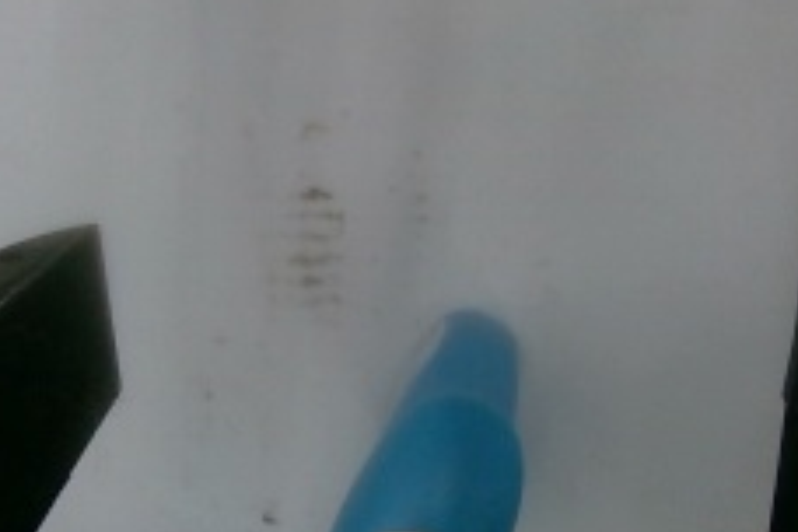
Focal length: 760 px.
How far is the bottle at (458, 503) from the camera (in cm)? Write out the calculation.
Actual span ~ 5.0 cm
Edges: (370, 459), (514, 531)
Span in pixels = sqrt((514 - 370)**2 + (531 - 459)**2) = 161 px
Depth = focal length * actual span / span in pixels = 760 * 5.0 / 161 = 23.6 cm
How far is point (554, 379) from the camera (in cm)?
38.4
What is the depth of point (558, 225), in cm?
37.4
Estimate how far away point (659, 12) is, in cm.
35.5
